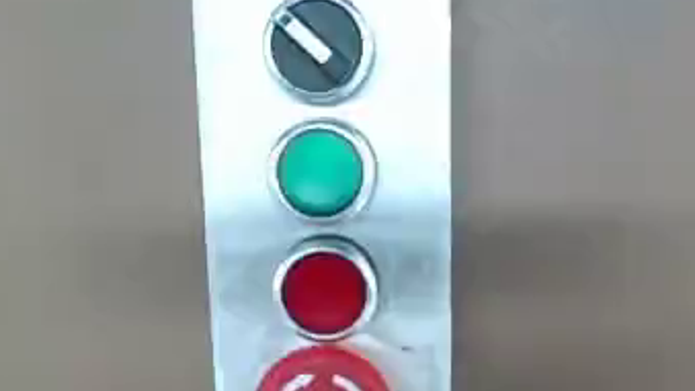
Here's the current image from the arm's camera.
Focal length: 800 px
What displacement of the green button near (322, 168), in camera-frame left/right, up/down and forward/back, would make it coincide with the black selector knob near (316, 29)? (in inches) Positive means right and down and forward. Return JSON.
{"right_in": 0.0, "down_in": -1.4, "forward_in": -0.3}
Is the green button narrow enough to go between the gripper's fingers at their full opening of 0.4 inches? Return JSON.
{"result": false}
